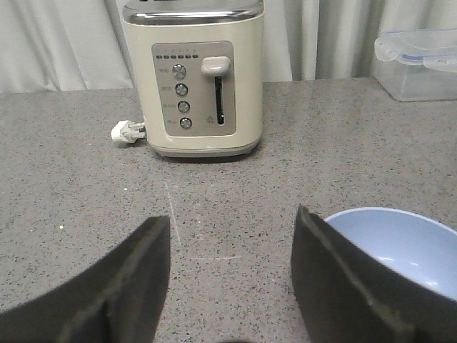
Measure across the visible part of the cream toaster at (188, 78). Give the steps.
Actual size ≈ 13.9 cm
Opposite edges: (135, 78), (261, 78)
Size in the image = 261 − 135 = 126 px
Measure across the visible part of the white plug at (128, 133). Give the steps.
Actual size ≈ 2.9 cm
Opposite edges: (128, 121), (128, 142)
Size in the image = 142 − 121 = 21 px
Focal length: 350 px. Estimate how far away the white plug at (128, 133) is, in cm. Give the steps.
Distance = focal length × actual size ÷ size in the image = 350 × 2.9 ÷ 21 = 48.3 cm
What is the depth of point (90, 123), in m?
0.543
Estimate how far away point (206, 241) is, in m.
0.337
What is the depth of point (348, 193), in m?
0.384
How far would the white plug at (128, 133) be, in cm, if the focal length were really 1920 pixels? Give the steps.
Distance = focal length × actual size ÷ size in the image = 1920 × 2.9 ÷ 21 = 265.1 cm
